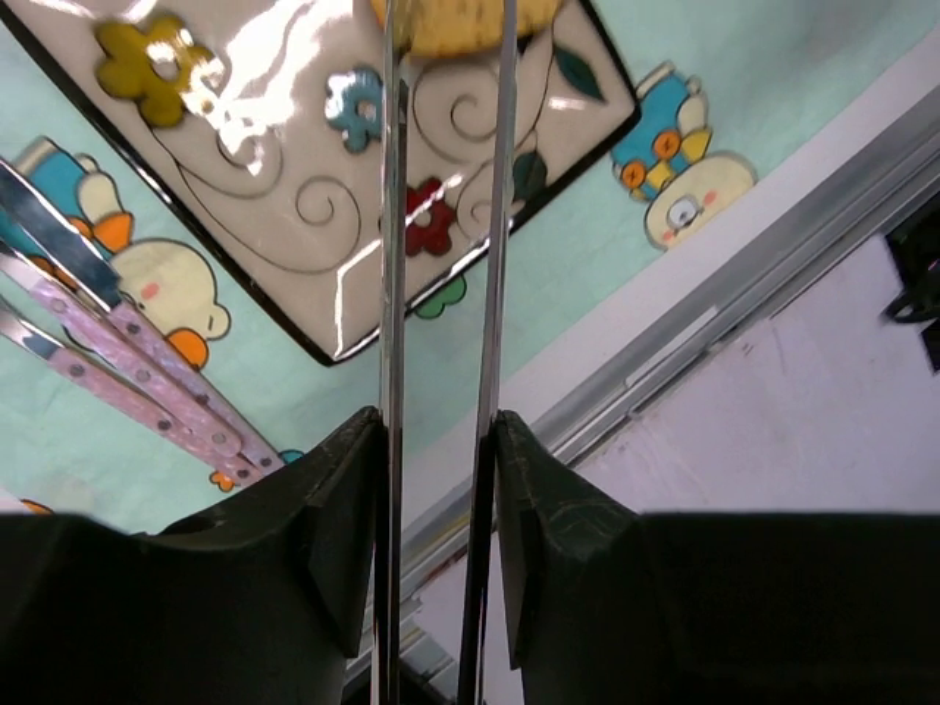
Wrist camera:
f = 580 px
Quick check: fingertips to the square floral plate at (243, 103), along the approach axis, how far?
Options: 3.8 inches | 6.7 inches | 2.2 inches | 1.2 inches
6.7 inches
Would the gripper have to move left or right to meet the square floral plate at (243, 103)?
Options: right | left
left
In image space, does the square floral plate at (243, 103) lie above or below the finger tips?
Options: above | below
above
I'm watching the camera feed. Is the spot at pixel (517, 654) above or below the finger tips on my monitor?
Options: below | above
below
